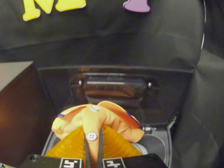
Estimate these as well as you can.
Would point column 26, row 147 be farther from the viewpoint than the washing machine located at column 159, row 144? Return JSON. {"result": false}
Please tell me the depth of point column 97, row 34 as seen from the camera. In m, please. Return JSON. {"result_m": 0.56}
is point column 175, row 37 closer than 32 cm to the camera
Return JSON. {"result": false}
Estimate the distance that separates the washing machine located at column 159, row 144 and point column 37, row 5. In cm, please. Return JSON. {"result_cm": 85}
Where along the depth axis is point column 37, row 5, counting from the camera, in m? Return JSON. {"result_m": 0.39}
